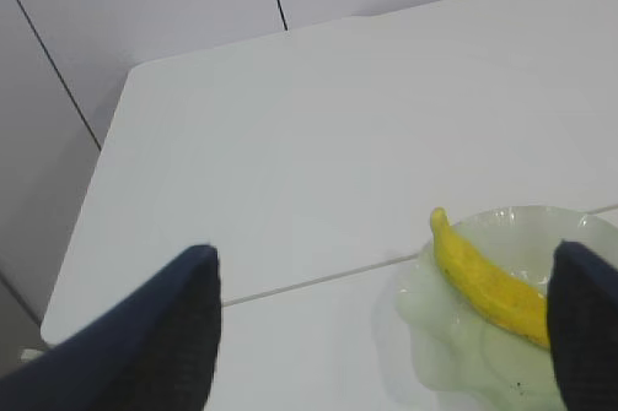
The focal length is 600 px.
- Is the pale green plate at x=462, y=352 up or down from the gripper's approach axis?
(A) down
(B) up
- A
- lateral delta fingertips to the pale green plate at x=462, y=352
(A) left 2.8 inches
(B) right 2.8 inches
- B
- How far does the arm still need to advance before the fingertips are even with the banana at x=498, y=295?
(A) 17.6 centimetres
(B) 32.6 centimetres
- B
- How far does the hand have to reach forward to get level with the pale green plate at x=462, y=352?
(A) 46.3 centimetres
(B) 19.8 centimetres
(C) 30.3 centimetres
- C
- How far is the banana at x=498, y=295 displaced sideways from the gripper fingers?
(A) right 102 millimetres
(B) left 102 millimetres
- A
